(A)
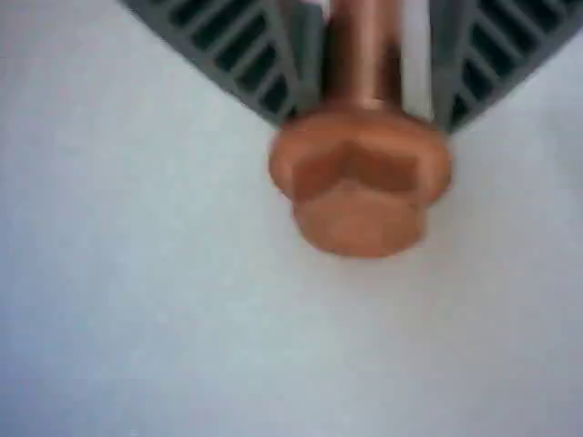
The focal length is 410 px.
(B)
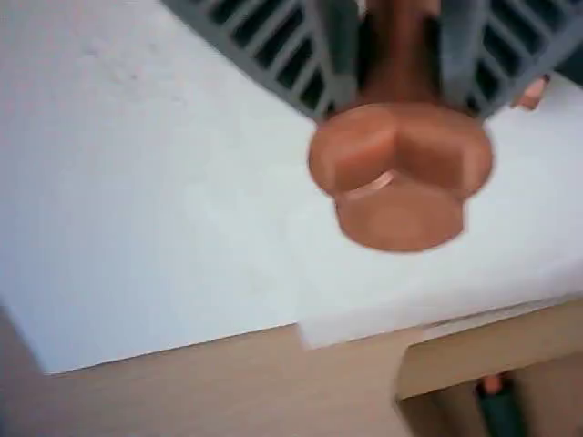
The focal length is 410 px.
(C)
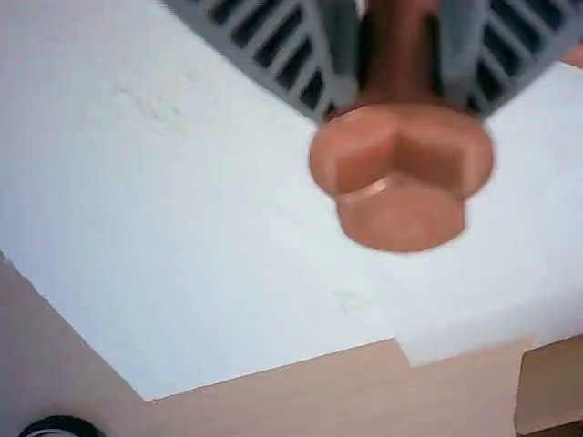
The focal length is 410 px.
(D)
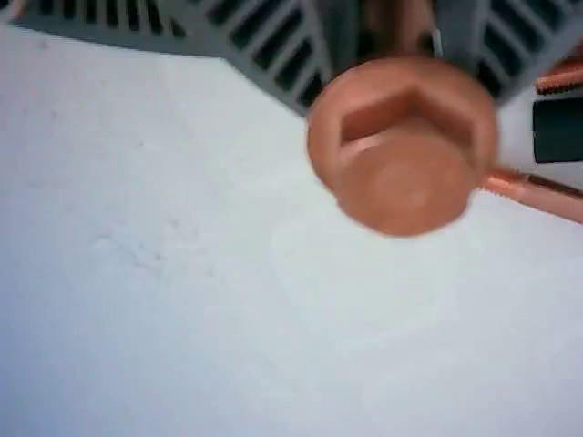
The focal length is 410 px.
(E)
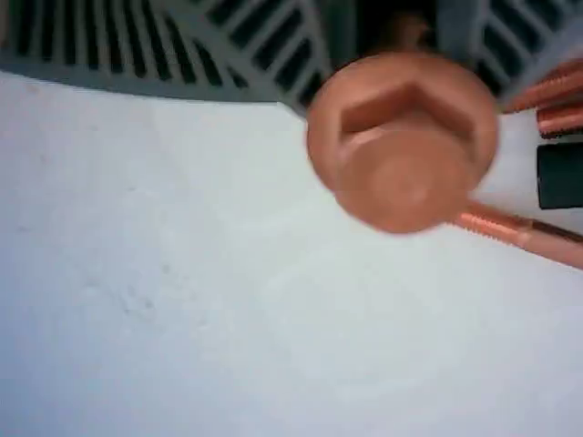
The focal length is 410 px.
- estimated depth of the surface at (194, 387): 8.2 inches
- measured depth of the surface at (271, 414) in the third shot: 9.2 inches
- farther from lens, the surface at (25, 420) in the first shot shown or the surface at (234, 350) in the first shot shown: the surface at (25, 420) in the first shot shown
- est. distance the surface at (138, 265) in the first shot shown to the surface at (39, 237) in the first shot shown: 1.1 inches
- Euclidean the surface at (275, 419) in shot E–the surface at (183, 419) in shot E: 1.8 inches
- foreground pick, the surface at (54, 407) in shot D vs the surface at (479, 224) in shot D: the surface at (54, 407) in shot D
